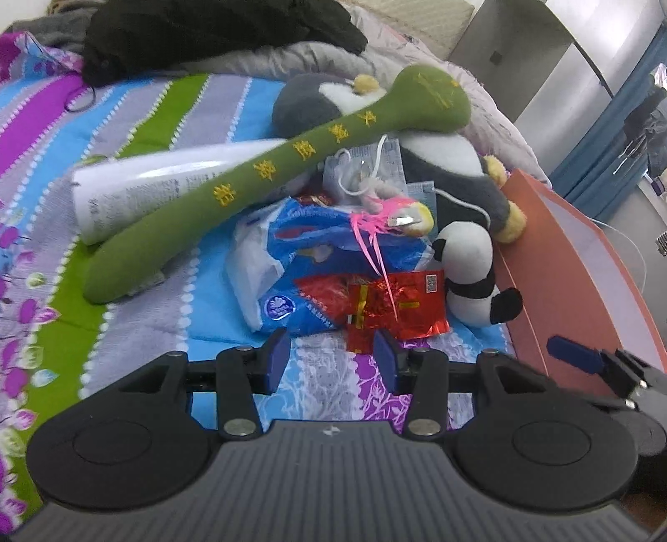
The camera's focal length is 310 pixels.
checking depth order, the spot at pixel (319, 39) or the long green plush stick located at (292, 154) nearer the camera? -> the long green plush stick located at (292, 154)
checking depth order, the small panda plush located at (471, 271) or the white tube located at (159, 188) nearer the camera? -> the white tube
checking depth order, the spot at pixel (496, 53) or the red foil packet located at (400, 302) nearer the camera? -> the red foil packet located at (400, 302)
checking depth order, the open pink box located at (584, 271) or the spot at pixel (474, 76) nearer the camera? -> the open pink box located at (584, 271)
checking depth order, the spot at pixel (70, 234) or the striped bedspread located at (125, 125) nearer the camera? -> the spot at pixel (70, 234)
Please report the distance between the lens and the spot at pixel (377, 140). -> 28 centimetres
